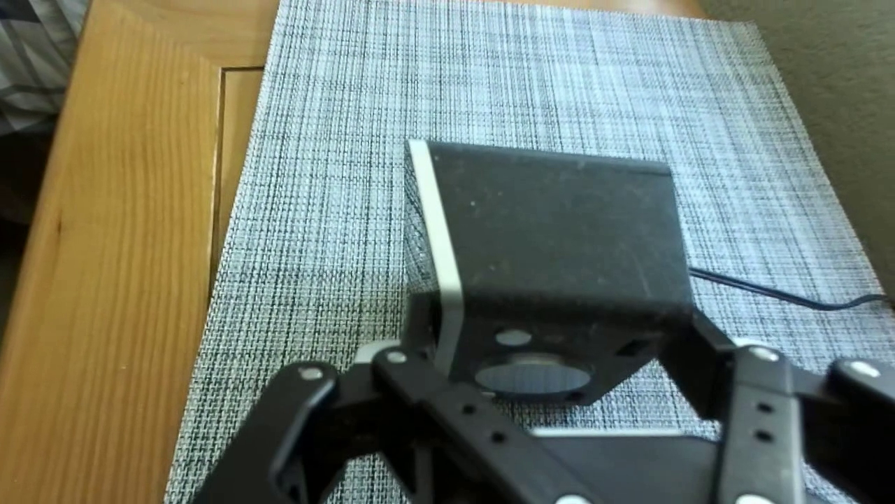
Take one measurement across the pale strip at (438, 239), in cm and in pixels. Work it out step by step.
Physical span: about 6.6 cm
Edges: (427, 142), (452, 361)
Span in pixels = sqrt((452 - 427)^2 + (361 - 142)^2) = 220 px
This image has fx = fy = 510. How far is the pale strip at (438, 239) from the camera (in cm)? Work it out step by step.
Distance from the camera = focal length * physical span / span in pixels = 510 * 6.6 / 220 = 15.3 cm
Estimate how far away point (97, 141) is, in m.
0.26
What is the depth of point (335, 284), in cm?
23.6
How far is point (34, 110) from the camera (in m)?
0.56
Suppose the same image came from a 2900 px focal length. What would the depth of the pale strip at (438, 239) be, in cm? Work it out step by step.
Distance from the camera = focal length * physical span / span in pixels = 2900 * 6.6 / 220 = 87.0 cm
